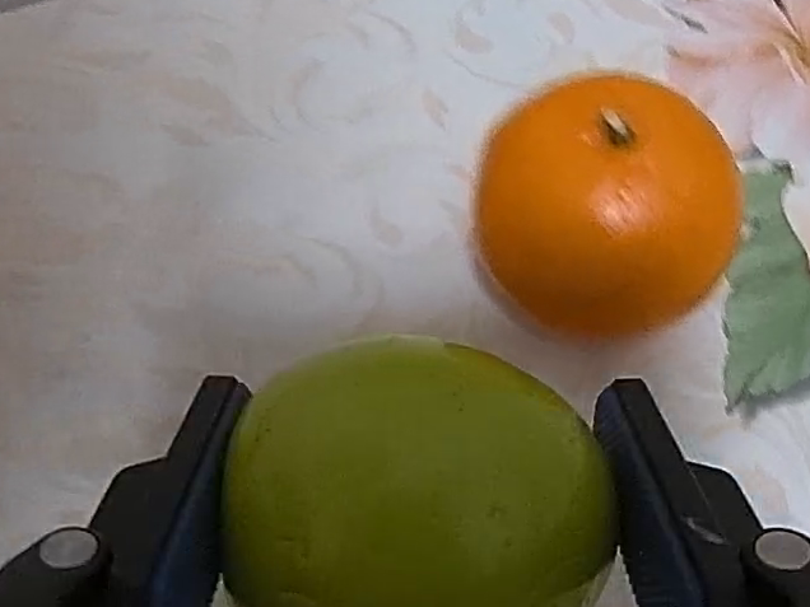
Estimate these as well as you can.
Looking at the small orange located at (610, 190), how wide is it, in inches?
Somewhere near 2.2 in.

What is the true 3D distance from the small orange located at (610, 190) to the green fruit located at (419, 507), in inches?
~3.3 in

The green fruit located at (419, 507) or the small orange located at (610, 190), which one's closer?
The closer one is the green fruit.

